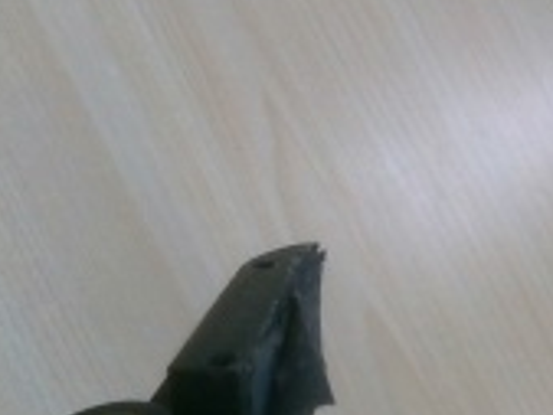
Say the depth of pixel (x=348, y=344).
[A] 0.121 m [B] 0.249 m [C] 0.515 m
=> B
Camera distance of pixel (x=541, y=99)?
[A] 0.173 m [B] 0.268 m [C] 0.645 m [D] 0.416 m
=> D
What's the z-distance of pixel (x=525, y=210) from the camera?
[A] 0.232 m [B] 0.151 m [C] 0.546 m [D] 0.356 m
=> D
